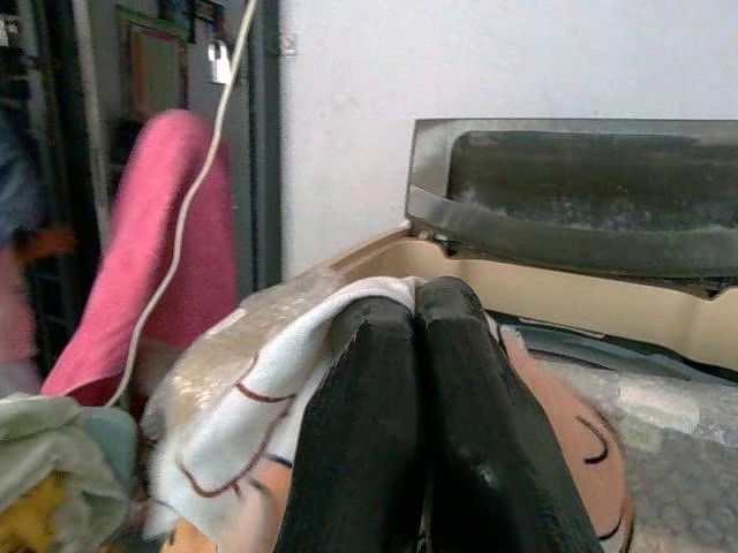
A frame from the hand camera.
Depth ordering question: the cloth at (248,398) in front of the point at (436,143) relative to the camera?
Yes.
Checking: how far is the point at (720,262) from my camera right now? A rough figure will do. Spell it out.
Four hundred thirty-one millimetres.
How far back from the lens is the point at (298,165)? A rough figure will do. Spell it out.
Eight hundred forty-five millimetres.
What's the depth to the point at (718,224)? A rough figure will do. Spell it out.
Four hundred forty millimetres.
